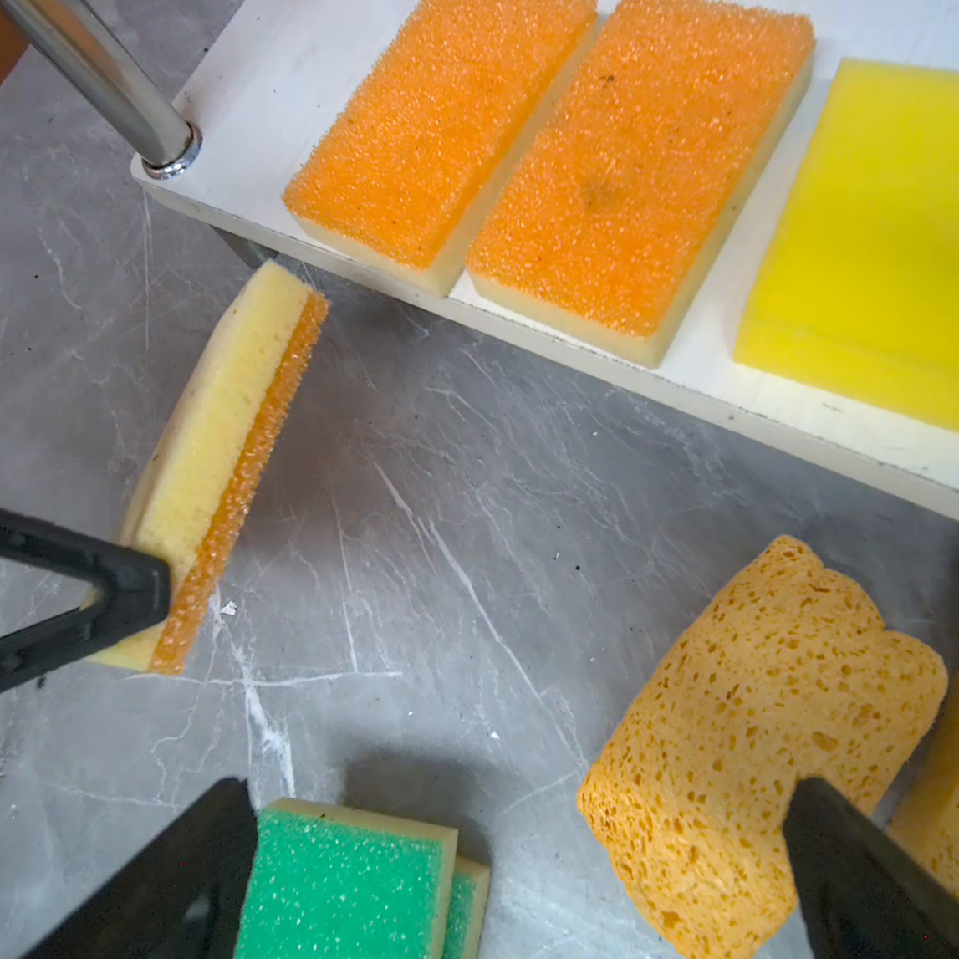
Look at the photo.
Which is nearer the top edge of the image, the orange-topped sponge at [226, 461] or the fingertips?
The orange-topped sponge at [226, 461] is nearer the top of the image than the fingertips.
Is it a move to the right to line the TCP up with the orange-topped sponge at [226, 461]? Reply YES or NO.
NO.
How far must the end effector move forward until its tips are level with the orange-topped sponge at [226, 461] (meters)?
The orange-topped sponge at [226, 461]: 0.09 meters.
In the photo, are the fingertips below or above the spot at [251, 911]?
The fingertips appear above the spot at [251, 911] in the photo.
